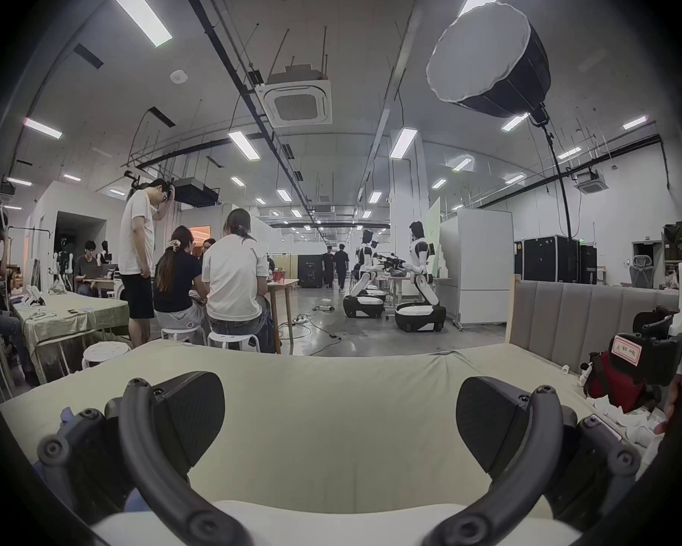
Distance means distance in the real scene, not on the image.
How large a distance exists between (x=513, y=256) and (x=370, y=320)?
254.4cm

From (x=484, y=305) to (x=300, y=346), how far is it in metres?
2.62

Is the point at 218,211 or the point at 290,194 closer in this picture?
the point at 218,211

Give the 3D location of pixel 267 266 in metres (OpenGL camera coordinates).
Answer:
(-0.488, 0.043, -1.365)

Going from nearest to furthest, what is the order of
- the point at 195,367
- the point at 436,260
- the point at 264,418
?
the point at 264,418 < the point at 195,367 < the point at 436,260

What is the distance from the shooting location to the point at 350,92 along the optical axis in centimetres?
369.8

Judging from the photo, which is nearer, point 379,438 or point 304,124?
point 379,438

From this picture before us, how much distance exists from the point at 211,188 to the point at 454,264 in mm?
7535

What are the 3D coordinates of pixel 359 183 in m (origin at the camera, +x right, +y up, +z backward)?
(0.709, 3.468, -7.772)

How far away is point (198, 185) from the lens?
16.780 feet

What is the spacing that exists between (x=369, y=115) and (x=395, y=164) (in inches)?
65.67

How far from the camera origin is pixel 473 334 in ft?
7.97

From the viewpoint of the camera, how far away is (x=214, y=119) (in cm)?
384.8

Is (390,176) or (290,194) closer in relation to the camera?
(390,176)

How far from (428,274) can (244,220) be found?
97.44 inches

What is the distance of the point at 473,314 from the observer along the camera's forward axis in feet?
8.84

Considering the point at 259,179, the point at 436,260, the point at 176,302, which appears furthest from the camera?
the point at 259,179

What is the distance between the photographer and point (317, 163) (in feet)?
22.51

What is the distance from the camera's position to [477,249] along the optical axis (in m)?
2.67

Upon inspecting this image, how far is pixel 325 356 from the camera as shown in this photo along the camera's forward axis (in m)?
2.00

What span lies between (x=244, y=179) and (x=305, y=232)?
3104mm

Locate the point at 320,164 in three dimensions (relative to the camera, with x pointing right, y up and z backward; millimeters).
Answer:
(-730, 3849, -6937)

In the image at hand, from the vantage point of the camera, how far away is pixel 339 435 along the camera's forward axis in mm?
420
